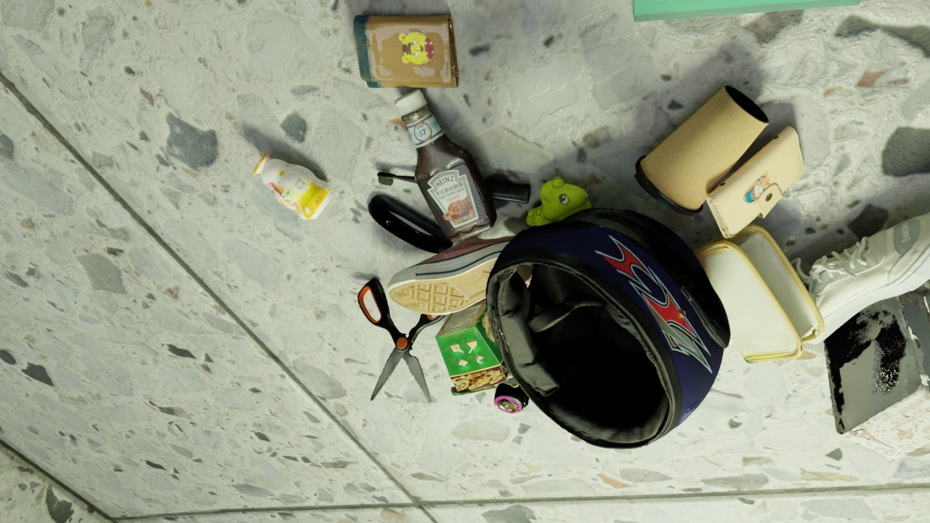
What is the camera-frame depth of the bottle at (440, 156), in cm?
84.4
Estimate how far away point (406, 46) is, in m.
0.762
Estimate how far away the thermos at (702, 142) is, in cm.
73.8
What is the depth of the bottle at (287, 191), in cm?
94.6
